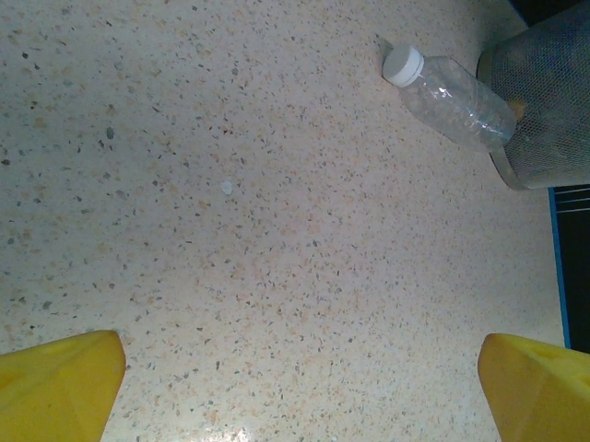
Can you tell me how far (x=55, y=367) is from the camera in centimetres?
7.0

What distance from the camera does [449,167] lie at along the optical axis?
1.255ft

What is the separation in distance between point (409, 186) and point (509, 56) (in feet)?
0.886

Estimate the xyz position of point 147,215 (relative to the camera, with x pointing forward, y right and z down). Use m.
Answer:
(0.169, -0.069, -0.003)

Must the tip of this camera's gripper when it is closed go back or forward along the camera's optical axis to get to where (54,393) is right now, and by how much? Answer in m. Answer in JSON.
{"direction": "back", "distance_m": 0.024}

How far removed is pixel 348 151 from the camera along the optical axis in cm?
27.2

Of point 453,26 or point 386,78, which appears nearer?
point 386,78

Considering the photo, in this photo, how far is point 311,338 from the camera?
0.745ft

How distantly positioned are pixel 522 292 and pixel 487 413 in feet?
0.614

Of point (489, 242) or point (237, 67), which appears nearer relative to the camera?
point (237, 67)

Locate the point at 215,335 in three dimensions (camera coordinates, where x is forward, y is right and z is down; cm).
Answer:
(18.4, -4.1, 5.9)

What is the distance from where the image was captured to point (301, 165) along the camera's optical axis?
9.42 inches

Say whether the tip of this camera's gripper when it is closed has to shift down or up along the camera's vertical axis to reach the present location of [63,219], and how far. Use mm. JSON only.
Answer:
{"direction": "up", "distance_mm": 35}

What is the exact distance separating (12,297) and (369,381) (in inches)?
8.71

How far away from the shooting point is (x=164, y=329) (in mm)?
168

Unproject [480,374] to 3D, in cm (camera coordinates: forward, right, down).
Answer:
(9.3, 4.9, 4.0)

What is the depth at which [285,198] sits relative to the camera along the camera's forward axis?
0.742 ft

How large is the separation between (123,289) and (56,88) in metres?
0.090

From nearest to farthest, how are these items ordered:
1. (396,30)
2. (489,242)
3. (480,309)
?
(396,30)
(480,309)
(489,242)

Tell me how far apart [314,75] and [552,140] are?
32.7cm

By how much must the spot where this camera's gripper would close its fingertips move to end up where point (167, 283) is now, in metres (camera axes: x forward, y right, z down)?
(0.078, -0.062, -0.004)

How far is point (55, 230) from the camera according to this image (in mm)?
144

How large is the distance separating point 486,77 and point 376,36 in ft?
0.732

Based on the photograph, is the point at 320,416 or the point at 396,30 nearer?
the point at 320,416

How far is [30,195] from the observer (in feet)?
0.459

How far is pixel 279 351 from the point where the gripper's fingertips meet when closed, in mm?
124

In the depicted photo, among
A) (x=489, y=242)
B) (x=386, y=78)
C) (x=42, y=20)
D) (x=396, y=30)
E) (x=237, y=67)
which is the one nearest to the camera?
(x=42, y=20)
